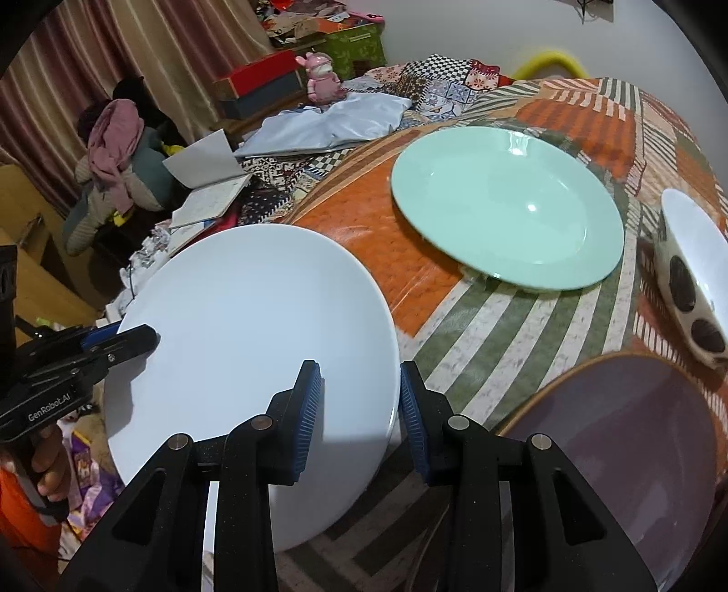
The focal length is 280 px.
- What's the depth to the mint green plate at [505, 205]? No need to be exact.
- 17 cm.
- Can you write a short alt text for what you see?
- Two grippers work around plates of different colours on a patterned cloth in a cluttered room.
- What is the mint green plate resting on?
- A patterned patchwork cloth
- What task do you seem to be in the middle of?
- Handling or arranging plates
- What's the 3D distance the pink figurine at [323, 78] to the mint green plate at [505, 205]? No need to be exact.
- 87 cm.
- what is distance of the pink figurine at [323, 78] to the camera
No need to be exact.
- 70 cm.
